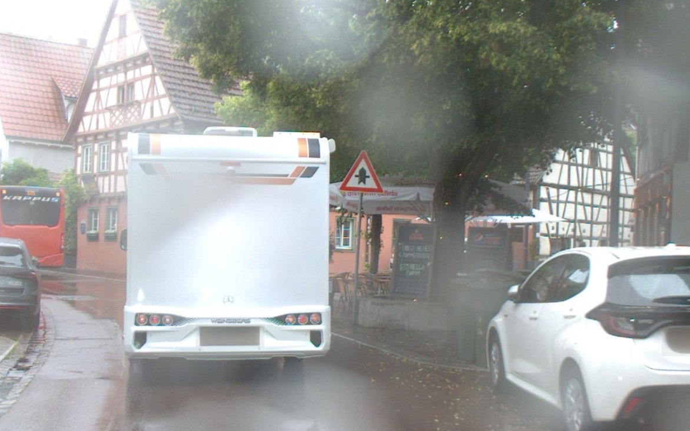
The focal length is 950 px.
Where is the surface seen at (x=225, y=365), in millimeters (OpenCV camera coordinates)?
(-1245, 1497, 9815)

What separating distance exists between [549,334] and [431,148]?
388 inches

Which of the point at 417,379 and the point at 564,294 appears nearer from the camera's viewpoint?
the point at 564,294

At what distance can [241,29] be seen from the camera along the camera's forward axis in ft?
56.0

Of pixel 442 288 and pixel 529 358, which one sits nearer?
pixel 529 358

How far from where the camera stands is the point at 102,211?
3834 centimetres

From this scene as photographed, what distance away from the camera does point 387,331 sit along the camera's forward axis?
1624 centimetres

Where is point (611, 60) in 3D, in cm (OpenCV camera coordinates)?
(355, -197, 1283)

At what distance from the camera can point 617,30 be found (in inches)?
499

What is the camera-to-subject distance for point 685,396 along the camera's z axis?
6.80m

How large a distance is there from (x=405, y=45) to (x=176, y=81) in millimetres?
22428

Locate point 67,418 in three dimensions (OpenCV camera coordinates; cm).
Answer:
(-238, 167, 800)

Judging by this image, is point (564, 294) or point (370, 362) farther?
point (370, 362)

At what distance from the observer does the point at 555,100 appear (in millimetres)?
14933

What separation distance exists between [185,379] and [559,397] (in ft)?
12.8

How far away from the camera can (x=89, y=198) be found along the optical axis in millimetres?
38833

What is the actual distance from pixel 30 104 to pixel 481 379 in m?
41.3

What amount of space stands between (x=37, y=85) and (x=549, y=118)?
38.4 meters

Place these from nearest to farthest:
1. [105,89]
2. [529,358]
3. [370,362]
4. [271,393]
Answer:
[529,358] < [271,393] < [370,362] < [105,89]

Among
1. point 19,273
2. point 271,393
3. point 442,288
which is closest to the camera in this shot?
point 271,393

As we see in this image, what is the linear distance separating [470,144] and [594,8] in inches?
181

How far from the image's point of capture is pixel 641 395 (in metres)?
6.78

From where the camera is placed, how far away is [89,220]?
39155 millimetres
